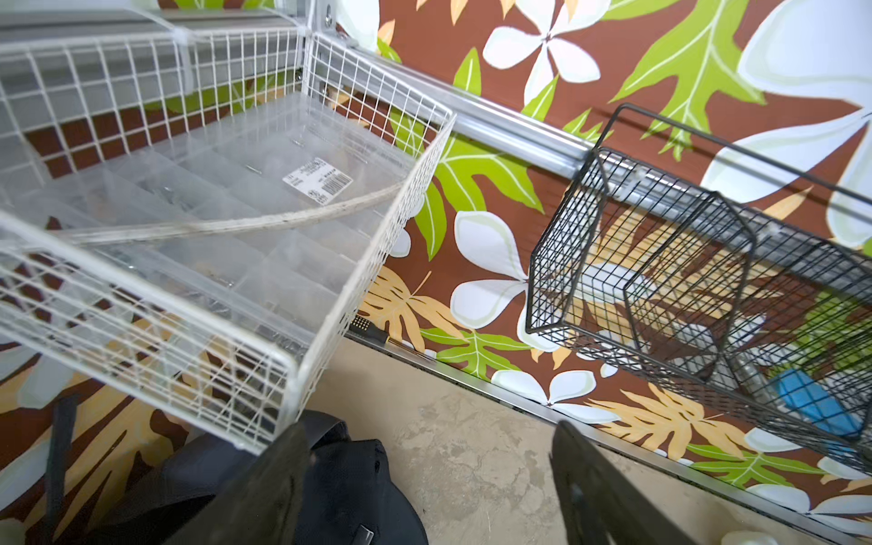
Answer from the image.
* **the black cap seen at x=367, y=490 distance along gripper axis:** 4.8 in
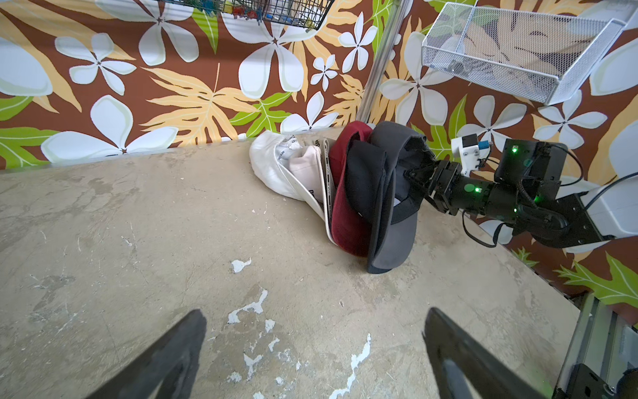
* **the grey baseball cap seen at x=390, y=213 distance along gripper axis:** 8.0 in
